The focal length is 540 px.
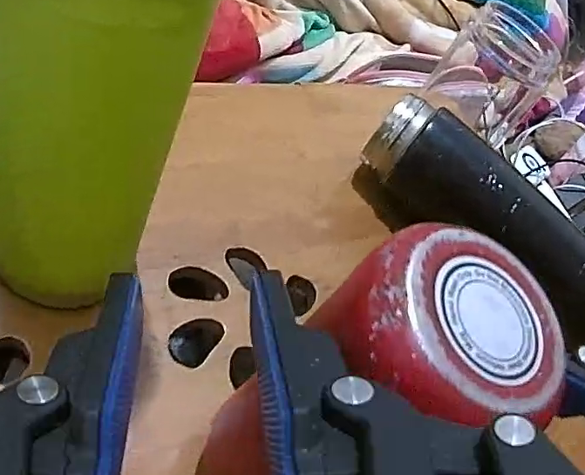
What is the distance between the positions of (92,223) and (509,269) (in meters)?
0.127

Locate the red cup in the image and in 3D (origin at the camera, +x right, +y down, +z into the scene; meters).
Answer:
(445, 333), at (0.031, 0.020, 0.104)

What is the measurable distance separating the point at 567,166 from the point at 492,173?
1.993 ft

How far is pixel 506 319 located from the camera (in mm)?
113

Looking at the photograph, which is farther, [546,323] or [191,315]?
[191,315]

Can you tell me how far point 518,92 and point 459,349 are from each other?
262 millimetres

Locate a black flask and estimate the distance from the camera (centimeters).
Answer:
(498, 202), 28.2 centimeters

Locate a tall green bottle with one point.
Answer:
(105,63)

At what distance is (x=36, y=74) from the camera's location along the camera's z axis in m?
0.116

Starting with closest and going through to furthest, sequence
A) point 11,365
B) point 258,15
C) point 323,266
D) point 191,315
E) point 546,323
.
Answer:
point 546,323, point 11,365, point 191,315, point 323,266, point 258,15

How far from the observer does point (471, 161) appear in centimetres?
28.6

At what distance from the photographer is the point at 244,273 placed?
25.8 centimetres

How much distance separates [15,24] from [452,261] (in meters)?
0.115

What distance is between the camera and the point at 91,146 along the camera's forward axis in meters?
0.138

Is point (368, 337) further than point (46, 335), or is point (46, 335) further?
point (46, 335)

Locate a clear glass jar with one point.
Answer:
(515, 63)

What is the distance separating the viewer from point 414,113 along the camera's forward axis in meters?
0.294

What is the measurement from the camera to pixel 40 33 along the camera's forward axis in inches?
4.18

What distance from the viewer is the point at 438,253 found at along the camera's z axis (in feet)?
0.383

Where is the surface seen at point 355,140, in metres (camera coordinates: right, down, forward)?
(0.042, -0.063, 0.352)

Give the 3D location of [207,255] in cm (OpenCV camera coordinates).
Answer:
(-4.0, 0.9, 25.3)
